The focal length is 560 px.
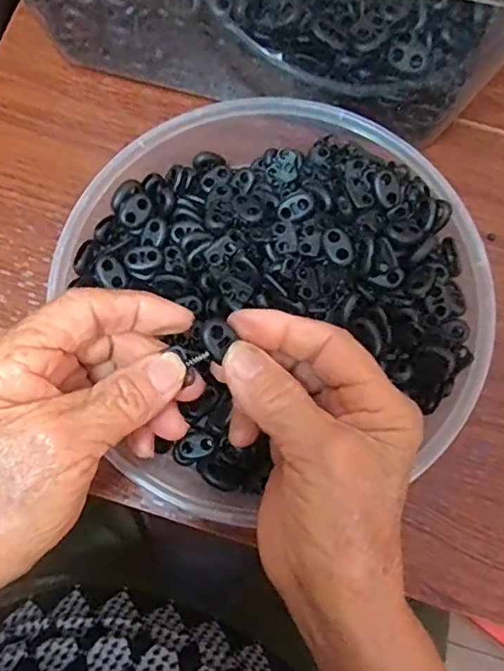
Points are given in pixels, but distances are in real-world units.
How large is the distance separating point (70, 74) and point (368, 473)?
1.041 ft

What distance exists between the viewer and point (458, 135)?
0.357m

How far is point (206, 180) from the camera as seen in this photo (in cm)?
33.2

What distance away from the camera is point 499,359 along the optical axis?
13.03 inches

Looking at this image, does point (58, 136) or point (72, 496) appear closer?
point (72, 496)

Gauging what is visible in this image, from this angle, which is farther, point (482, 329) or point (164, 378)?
point (482, 329)

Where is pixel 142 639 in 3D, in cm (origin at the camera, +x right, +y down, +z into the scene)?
(-6.1, 17.0, 31.1)

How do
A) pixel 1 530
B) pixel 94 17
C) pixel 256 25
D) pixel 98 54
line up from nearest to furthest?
1. pixel 1 530
2. pixel 256 25
3. pixel 94 17
4. pixel 98 54

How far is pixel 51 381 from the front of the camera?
0.672 feet

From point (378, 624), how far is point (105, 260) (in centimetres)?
21.6

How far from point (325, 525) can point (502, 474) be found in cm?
16.5

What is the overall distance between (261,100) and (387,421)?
0.199 meters

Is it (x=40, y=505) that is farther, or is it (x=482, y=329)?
(x=482, y=329)

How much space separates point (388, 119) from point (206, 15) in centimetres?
11.6

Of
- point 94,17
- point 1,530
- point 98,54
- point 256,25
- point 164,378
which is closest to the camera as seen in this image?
point 1,530

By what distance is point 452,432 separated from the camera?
0.276 meters

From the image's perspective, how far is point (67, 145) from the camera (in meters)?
0.353

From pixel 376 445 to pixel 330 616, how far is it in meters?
0.064

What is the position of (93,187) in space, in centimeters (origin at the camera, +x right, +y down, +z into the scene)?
(-8.5, -7.9, 30.3)

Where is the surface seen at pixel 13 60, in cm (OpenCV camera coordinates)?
(-15.5, -17.9, 36.6)

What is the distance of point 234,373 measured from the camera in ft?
0.743

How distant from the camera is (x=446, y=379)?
0.938 ft

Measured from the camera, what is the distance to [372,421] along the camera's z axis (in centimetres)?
21.6
